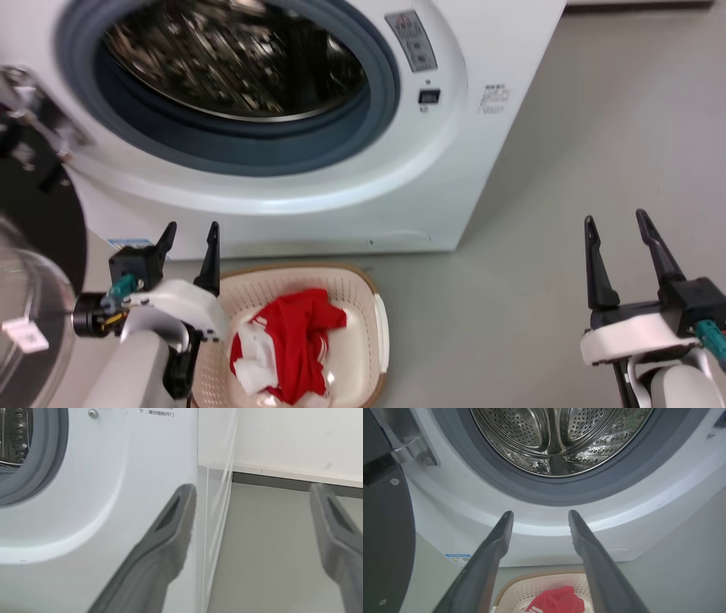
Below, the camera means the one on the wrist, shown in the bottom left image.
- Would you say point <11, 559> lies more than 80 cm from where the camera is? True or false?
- false
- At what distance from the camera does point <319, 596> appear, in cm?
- 63.5 cm
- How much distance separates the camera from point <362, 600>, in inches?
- 2.5 in
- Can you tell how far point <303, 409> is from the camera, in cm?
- 77.2 cm
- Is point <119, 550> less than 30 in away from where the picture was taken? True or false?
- true
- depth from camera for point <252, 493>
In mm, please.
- 947 mm
